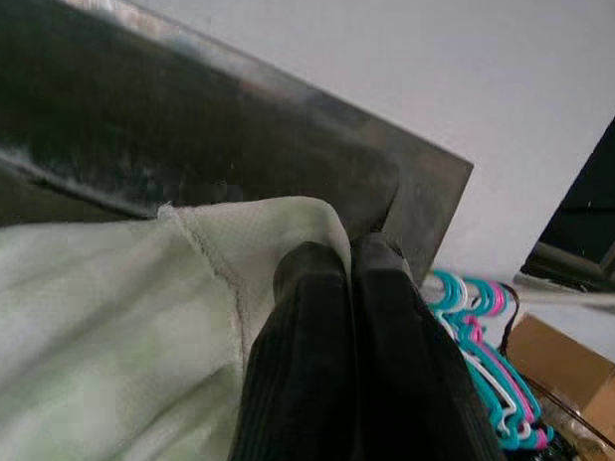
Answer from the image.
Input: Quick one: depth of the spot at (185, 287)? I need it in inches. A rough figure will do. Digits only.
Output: 4
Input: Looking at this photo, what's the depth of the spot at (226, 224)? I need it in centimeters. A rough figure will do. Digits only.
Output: 9
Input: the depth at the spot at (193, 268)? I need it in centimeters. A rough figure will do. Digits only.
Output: 9
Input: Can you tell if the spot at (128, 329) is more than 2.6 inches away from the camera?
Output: Yes.
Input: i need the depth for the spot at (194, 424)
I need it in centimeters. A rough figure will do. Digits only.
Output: 9
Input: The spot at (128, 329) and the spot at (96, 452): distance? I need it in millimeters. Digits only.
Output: 26
